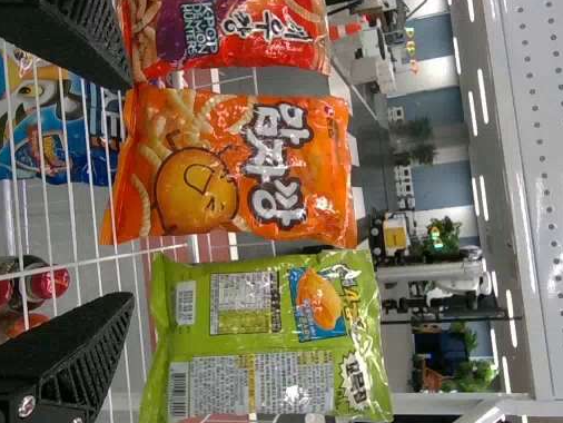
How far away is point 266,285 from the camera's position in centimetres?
42.0

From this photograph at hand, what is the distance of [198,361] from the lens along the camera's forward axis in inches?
15.93

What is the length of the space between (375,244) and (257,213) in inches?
243.06

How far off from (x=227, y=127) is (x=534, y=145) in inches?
11.33

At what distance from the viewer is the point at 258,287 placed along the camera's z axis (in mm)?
419

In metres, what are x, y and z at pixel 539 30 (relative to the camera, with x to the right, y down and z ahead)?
(0.242, -0.170, 0.389)

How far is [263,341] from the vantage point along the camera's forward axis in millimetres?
404

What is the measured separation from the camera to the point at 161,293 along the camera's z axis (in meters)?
0.42

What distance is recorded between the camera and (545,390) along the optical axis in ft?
1.31

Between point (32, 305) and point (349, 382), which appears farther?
point (32, 305)

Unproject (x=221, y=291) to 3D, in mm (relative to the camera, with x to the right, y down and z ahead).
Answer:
(-55, 74, 419)

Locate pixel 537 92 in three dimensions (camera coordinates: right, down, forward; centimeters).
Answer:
(24.1, -11.1, 39.2)

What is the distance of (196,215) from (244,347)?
0.13 metres

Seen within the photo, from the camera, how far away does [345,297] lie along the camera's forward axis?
0.43 m

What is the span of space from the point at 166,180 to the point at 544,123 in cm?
35.0

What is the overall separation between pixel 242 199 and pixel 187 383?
0.17m

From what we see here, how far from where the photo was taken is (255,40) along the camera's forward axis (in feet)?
1.42

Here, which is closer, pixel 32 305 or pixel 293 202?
pixel 293 202

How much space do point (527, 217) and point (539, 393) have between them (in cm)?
16.4

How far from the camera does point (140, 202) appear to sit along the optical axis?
0.39 metres
